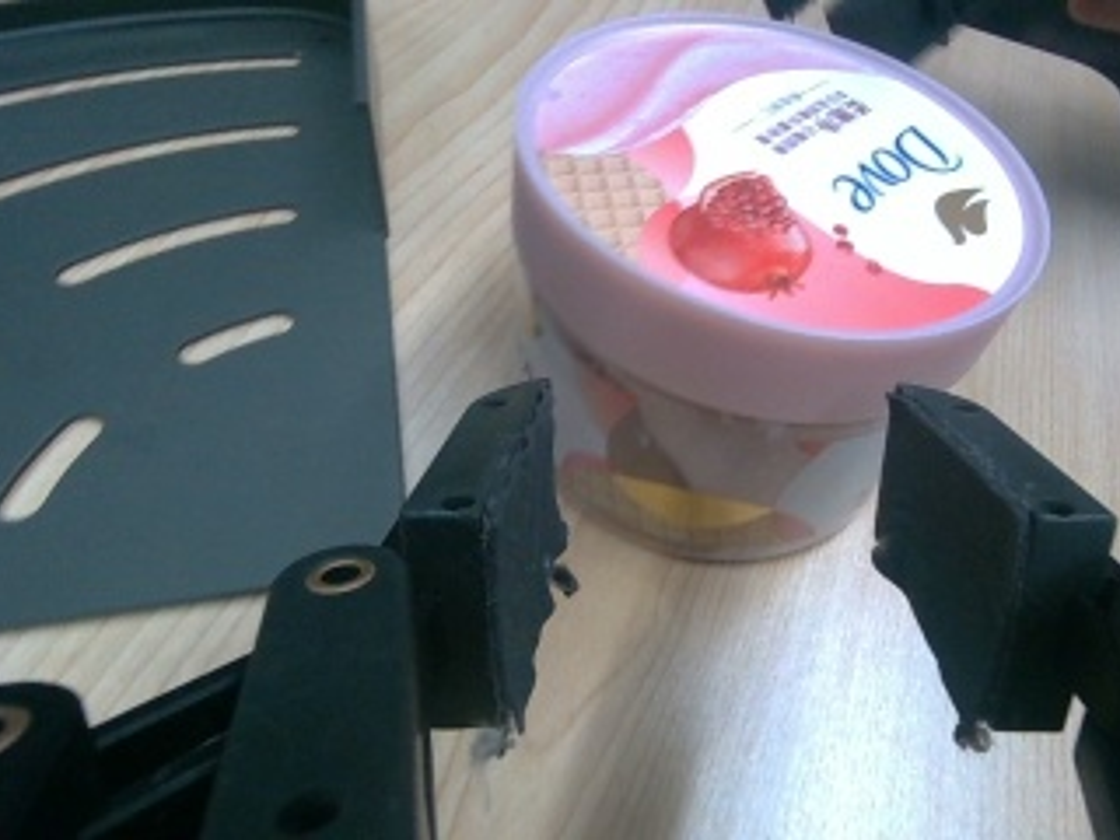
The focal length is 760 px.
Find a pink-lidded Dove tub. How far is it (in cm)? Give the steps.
Position in the image: (782, 211)
Edges: (533, 287), (1027, 287)
Size in pixels = 1027 - 533 = 494 px
Real size: about 8.0 cm
Distance = focal length * real size / size in pixels = 760 * 8.0 / 494 = 12.3 cm
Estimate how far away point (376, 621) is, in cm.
6.5
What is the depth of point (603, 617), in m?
0.15
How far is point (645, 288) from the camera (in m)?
0.11
